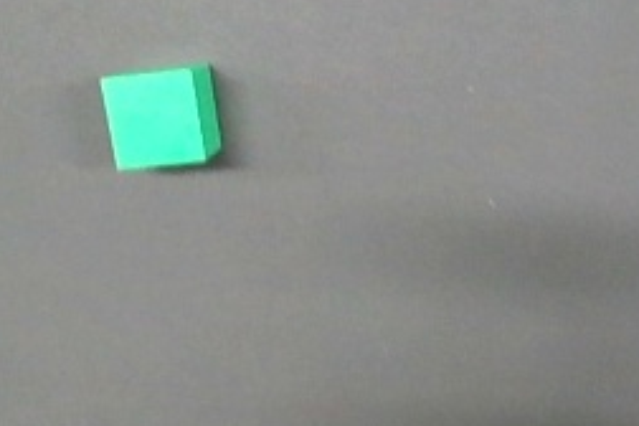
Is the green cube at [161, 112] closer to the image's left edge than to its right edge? yes
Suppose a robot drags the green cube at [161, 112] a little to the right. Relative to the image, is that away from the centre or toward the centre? toward the centre
